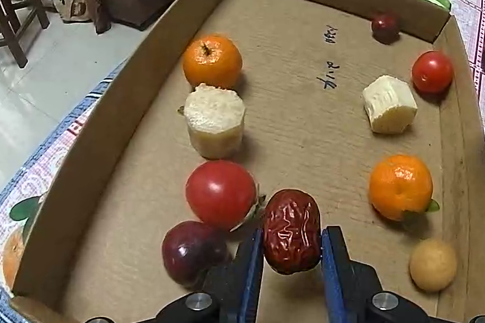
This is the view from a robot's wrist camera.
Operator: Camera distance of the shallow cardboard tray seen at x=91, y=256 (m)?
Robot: 0.144 m
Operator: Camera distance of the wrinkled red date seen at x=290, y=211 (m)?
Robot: 0.118 m
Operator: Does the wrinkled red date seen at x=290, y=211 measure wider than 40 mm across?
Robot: No
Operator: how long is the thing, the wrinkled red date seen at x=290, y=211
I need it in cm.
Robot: 3.1 cm
